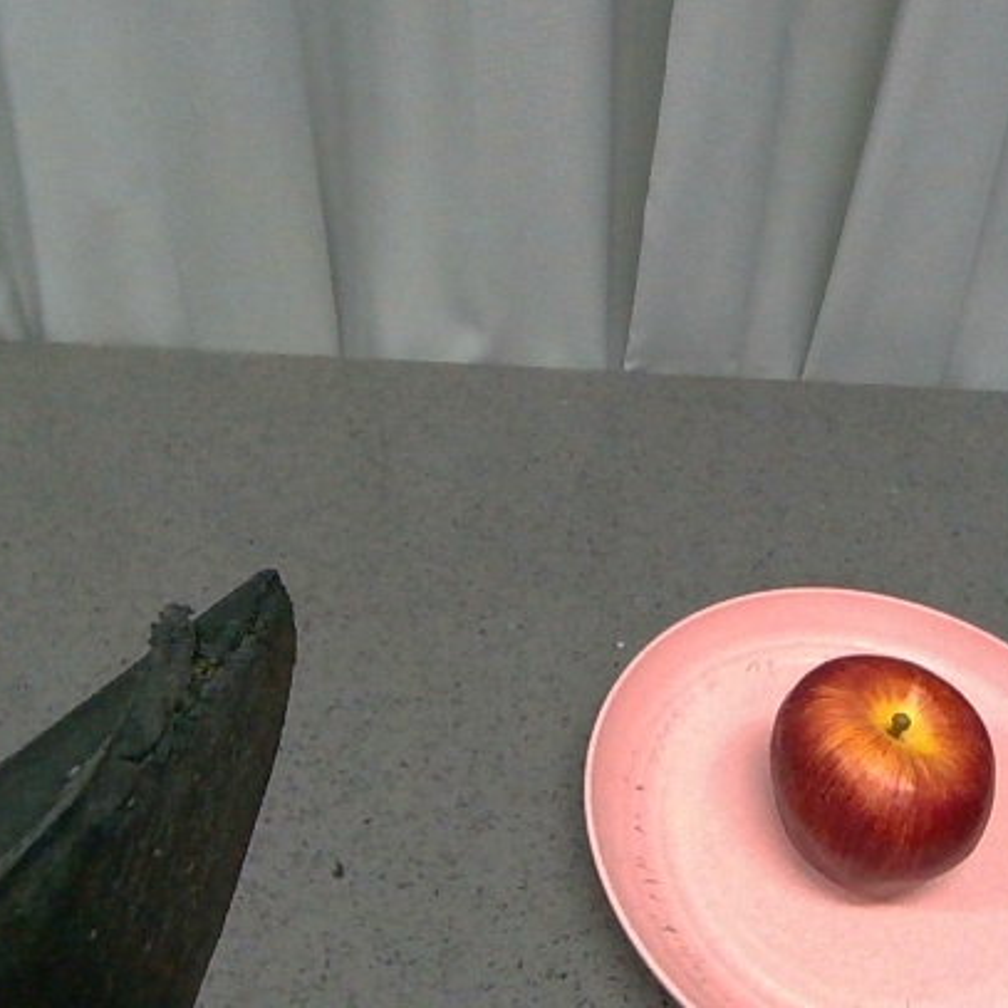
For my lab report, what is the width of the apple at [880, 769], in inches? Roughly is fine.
3 inches
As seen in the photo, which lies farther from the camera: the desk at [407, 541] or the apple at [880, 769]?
the desk
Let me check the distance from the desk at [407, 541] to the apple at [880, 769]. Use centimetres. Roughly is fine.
28 centimetres
